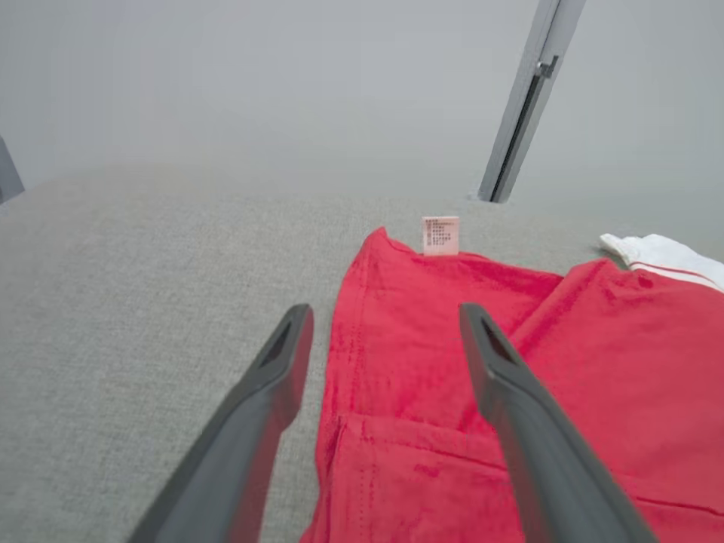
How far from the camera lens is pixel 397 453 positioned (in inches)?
6.17

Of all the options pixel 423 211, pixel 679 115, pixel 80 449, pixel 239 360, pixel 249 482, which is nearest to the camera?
pixel 249 482

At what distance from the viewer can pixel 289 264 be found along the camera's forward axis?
27.0 centimetres

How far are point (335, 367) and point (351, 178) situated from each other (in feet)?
1.994

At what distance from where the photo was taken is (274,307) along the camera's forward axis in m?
0.233

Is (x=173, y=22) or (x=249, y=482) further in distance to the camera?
(x=173, y=22)

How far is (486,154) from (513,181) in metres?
0.082

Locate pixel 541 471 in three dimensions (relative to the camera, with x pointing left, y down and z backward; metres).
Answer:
(-0.030, 0.034, -0.057)

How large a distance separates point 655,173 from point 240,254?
81.5 cm

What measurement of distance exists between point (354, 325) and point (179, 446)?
4.14 inches

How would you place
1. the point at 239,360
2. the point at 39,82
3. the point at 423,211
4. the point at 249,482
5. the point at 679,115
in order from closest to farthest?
the point at 249,482 → the point at 239,360 → the point at 423,211 → the point at 679,115 → the point at 39,82

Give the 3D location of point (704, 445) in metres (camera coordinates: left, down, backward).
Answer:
(-0.186, 0.094, -0.173)

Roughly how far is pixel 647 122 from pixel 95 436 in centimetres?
87.5

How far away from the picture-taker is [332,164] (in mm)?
742

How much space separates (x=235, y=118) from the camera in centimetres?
70.8

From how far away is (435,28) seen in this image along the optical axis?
59.9cm

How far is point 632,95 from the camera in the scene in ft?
2.016

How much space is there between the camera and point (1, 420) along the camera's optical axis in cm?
16.6

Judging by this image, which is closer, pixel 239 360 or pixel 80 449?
pixel 80 449

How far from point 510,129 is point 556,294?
1.762ft

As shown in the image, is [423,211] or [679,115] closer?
[423,211]

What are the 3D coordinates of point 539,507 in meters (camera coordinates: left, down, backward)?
(-0.029, 0.039, -0.055)

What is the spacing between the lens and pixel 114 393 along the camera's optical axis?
181 millimetres
